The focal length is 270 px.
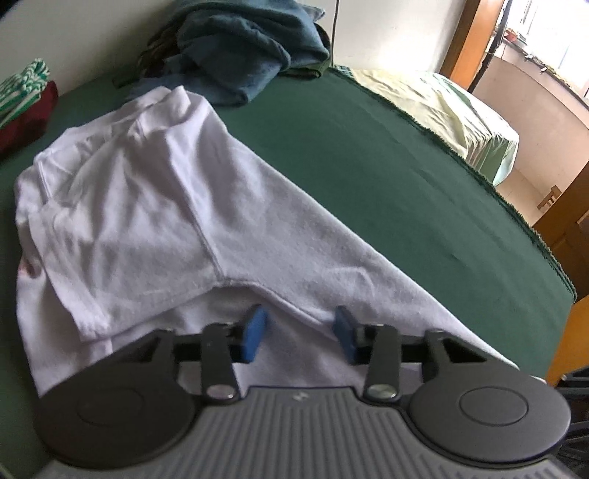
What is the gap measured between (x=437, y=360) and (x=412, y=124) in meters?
0.347

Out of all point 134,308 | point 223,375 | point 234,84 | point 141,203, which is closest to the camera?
point 223,375

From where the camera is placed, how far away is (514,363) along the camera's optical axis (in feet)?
0.526

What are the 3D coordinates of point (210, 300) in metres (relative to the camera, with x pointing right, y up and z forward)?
(-0.057, -0.034, 0.162)

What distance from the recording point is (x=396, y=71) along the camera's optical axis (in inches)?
32.05

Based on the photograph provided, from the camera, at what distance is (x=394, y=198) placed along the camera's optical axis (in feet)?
0.791

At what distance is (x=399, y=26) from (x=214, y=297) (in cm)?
102.2

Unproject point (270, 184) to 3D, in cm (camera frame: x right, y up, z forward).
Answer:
(-2.6, 4.9, 21.5)

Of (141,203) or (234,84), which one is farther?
(234,84)

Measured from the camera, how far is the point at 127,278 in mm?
154

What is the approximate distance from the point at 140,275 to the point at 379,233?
0.181 metres

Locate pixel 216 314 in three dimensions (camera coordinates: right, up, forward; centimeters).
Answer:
(-5.2, -4.2, 15.8)

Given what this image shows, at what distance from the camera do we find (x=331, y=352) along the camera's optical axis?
15.1 cm

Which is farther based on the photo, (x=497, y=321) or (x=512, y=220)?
(x=512, y=220)

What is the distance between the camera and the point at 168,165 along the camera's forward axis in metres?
0.196

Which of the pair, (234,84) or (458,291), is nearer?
(458,291)

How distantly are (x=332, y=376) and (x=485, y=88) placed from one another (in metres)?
2.562

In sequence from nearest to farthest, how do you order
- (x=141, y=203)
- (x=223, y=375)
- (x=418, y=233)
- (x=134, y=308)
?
(x=223, y=375) < (x=134, y=308) < (x=141, y=203) < (x=418, y=233)

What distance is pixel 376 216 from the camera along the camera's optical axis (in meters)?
0.225

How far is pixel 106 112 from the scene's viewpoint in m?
0.286

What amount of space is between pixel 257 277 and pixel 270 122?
198 mm

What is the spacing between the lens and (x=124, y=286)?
152 mm

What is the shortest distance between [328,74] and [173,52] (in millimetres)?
268
